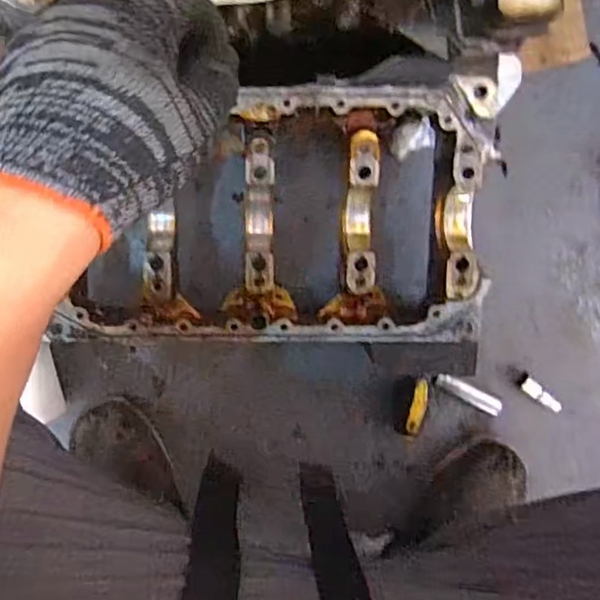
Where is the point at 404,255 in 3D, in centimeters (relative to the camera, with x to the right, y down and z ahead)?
(11.3, -5.3, 65.1)

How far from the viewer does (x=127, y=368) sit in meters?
0.630

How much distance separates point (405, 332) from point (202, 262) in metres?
0.228

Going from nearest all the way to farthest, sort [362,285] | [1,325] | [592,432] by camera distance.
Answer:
[1,325], [362,285], [592,432]

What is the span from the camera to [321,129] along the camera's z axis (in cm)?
60.7

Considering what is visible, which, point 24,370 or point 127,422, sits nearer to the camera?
point 24,370

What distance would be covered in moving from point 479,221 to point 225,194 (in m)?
0.283

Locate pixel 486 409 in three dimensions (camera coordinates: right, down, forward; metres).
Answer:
(0.198, 0.114, 0.656)

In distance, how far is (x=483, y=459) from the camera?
0.668m

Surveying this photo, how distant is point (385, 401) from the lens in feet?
2.227

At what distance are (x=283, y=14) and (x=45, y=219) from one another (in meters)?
0.312

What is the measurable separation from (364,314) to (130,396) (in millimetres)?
270

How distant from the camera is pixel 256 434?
26.38 inches

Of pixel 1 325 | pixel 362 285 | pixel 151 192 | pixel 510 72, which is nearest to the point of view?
pixel 1 325

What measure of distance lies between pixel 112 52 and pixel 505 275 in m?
0.549

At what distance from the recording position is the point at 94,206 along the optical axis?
0.202 metres

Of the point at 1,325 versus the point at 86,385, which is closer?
the point at 1,325

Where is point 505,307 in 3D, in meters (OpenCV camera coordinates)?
(0.226, 0.005, 0.667)

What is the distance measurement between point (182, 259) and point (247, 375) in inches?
6.06

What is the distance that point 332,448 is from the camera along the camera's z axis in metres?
0.680

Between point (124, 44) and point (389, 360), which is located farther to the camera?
point (389, 360)

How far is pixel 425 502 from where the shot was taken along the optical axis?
2.195 feet

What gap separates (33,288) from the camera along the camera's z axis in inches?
7.95
